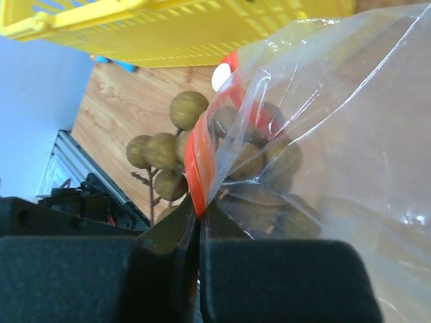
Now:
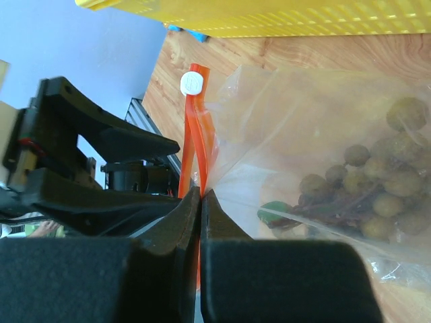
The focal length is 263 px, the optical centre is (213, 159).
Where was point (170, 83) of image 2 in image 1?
[101, 112]
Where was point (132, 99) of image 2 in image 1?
[59, 131]
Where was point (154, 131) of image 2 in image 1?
[87, 160]
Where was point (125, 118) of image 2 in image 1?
[52, 151]
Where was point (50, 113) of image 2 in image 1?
moved
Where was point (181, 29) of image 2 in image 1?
[109, 61]
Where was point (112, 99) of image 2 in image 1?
[36, 133]
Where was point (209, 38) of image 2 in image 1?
[138, 68]
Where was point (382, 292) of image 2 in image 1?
hidden
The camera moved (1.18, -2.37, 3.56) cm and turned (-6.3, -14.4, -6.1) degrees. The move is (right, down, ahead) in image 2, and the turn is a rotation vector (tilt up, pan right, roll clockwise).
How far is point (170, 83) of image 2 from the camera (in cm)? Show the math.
Match in image 1: (101, 112)
Lens distortion: small
Corrected for the turn = (101, 112) rotated by (6.3, 14.4, 6.1) degrees = (178, 78)
Shift in x = 178 - 170 = 8 px, too small to triangulate
Estimated depth ≈ 61.6 cm
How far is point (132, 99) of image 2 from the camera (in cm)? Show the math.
Match in image 1: (59, 131)
Lens distortion: small
Corrected for the turn = (59, 131) rotated by (6.3, 14.4, 6.1) degrees = (141, 94)
Shift in x = 141 - 132 = 9 px, too small to triangulate
Estimated depth ≈ 77.0 cm
